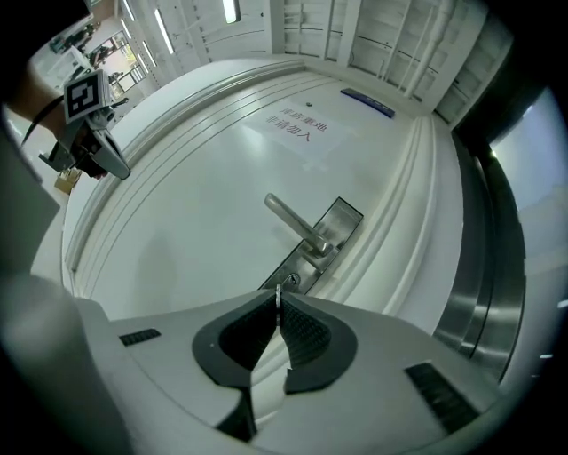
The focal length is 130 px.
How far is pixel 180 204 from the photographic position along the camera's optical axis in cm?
28.7

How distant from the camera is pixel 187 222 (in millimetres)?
272

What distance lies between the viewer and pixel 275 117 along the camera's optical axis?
0.387 metres

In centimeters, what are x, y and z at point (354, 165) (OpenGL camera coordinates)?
(19.0, 16.2, -31.8)

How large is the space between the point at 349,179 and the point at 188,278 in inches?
16.93

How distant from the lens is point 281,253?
25.1 cm

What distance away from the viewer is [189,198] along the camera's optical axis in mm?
291

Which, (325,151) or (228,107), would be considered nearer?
(325,151)

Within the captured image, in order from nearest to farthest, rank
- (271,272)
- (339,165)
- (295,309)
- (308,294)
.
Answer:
(295,309) < (308,294) < (271,272) < (339,165)

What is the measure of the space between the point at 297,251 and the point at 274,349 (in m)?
0.183

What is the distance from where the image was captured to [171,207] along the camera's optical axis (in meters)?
0.285

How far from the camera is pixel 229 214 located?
276 millimetres

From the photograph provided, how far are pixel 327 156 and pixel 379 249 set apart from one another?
0.261 metres

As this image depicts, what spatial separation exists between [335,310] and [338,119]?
0.567m

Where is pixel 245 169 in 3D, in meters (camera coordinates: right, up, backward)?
(-0.097, 0.143, -0.314)

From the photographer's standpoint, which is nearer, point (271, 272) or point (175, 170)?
point (271, 272)

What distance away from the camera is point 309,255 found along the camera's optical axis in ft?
0.797
